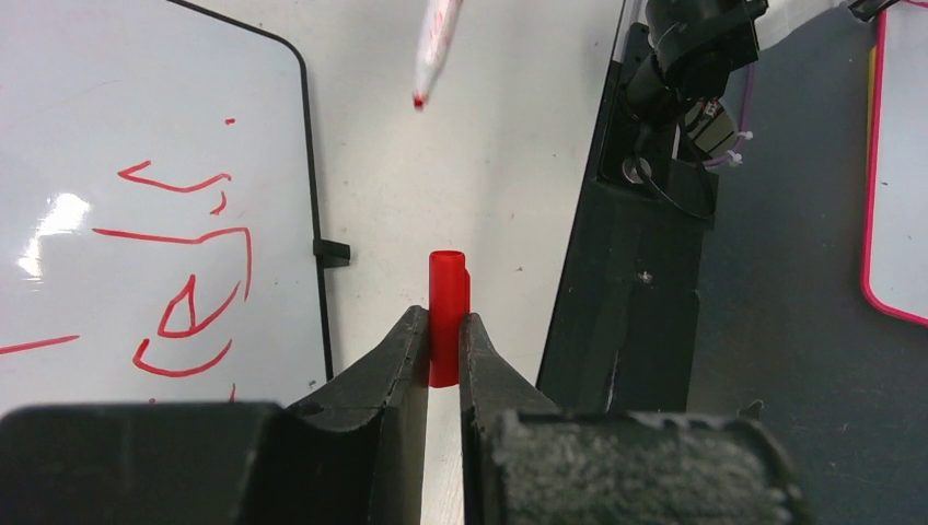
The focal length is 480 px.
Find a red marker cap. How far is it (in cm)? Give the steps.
Pixel: (449, 278)
Opposite edges: (449, 251), (449, 385)
Size in the image = 385 − 251 = 134 px
Actual size ≈ 4.0 cm
Distance = focal length × actual size / size in the image = 480 × 4.0 / 134 = 14.3 cm
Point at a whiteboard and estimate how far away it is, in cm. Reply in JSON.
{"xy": [162, 289], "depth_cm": 28.8}
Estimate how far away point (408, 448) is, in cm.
9.5
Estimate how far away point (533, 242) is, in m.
0.43
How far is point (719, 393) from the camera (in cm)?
41.9
